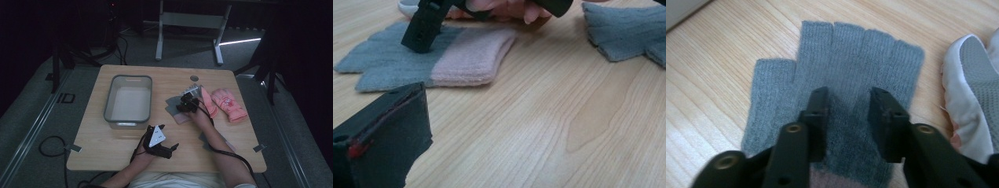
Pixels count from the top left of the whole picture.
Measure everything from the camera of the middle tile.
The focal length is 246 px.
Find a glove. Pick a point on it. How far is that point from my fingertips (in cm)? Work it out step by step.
Where the fingertips would meet: at (546, 100), depth ≈ 11.4 cm
Glove: at (427, 59), depth ≈ 22.2 cm
Ahead = object depth - fingertip depth = 22.2 - 11.4 = 10.8 cm
Right of the fingertips ≈ -9.9 cm
Down from the fingertips ≈ -3.0 cm
Straight-line distance = √(ahead² + right² + down²) = √(10.8² + (-9.9)² + (-3.0)²) = 15.0 cm
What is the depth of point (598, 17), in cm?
26.2
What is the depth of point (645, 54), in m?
0.223
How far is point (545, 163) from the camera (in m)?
0.144
